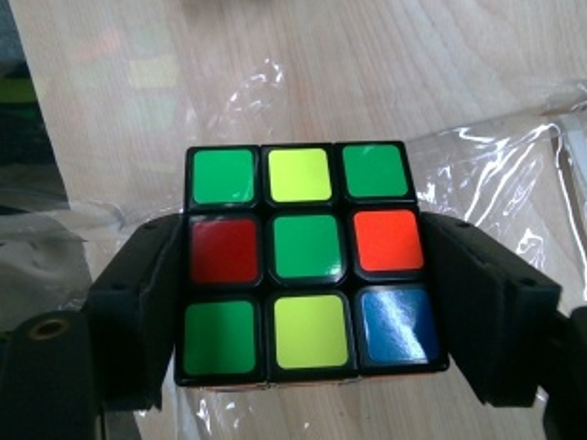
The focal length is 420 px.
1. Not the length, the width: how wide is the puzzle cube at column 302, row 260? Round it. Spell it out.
two inches
